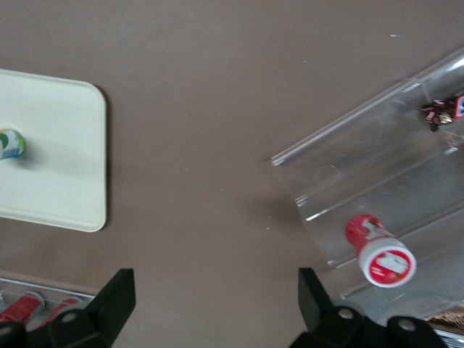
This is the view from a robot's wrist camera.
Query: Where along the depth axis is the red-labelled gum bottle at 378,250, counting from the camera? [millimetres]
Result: That's 298 millimetres.
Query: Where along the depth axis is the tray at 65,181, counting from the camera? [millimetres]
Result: That's 497 millimetres.
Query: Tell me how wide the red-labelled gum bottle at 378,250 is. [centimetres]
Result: I'd estimate 5.3 centimetres.
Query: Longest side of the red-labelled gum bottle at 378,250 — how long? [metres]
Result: Around 0.094 metres long.
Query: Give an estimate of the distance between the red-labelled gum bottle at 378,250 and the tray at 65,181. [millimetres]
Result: Roughly 504 millimetres in a straight line.
